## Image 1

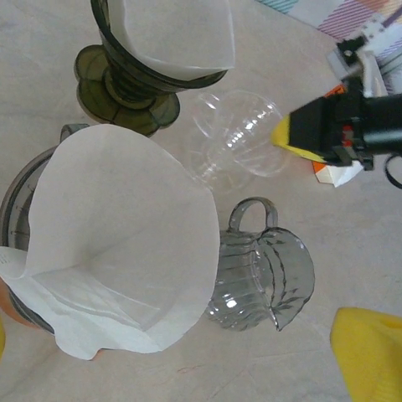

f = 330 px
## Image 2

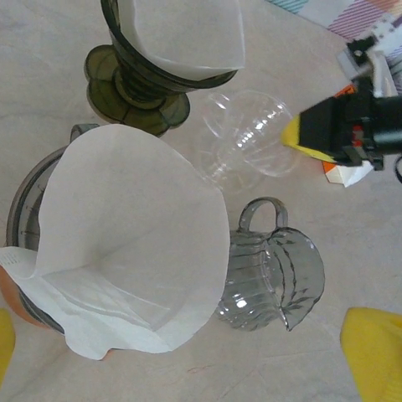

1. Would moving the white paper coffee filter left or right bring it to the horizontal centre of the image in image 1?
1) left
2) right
2
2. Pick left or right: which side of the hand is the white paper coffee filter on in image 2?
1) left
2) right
1
